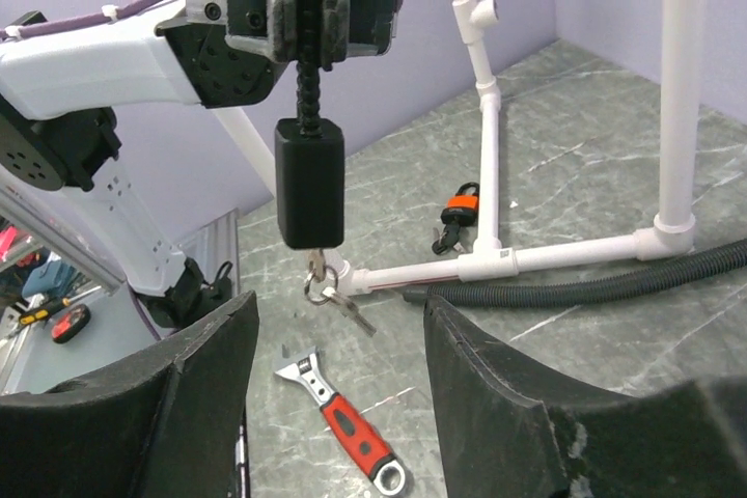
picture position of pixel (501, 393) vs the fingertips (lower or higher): lower
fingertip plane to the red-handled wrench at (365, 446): 59mm
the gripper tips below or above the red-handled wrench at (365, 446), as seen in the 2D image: above
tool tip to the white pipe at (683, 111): 351mm
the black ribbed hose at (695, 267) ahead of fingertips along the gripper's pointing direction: 181mm
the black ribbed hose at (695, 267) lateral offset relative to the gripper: 332mm to the right
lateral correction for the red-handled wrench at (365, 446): right
